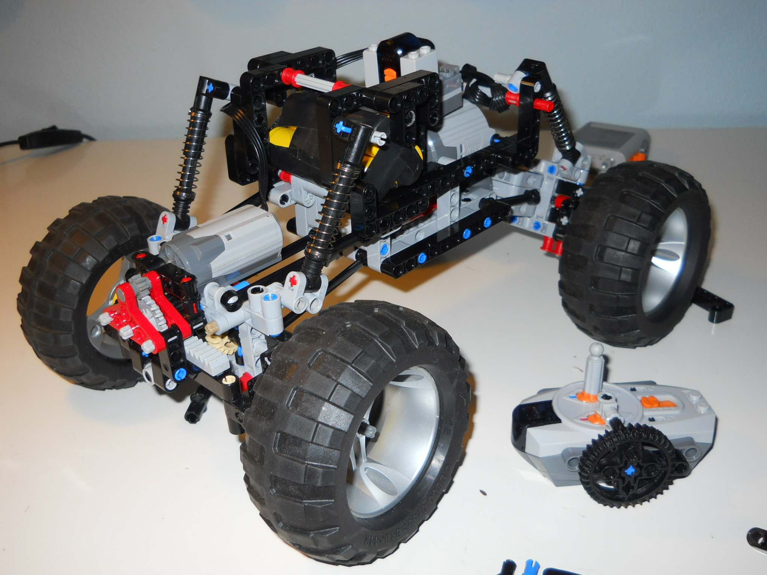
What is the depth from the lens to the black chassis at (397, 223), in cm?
38.3
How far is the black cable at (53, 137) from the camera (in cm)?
79.0
